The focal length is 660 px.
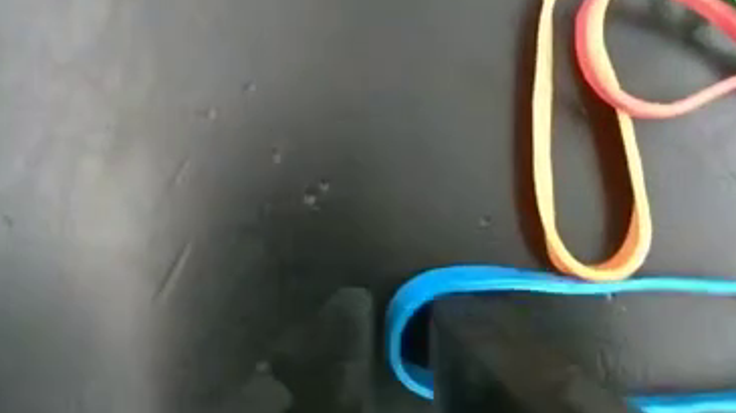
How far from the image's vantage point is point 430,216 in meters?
0.106

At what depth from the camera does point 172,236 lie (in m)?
0.100

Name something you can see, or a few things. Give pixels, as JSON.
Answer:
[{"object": "blue band", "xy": [609, 345]}]

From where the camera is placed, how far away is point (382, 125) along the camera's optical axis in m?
0.104

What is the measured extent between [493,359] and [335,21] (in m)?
0.057

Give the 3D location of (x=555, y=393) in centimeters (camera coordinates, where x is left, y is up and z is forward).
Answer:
(-2.0, -2.0, 6.9)

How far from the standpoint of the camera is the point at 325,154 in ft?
0.337

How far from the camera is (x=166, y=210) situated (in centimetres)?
10.0

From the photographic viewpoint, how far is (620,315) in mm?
112

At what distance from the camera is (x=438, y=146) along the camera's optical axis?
0.346 feet

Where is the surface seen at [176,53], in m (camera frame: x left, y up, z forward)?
(0.029, 0.024, 0.099)

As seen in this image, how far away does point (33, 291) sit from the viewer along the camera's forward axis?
3.82 inches

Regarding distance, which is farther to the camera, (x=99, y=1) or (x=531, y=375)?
(x=99, y=1)

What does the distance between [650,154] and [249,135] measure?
0.219 ft

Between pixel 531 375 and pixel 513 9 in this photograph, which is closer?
pixel 531 375

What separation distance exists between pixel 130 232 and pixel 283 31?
3.9 cm

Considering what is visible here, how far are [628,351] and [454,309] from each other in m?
0.036
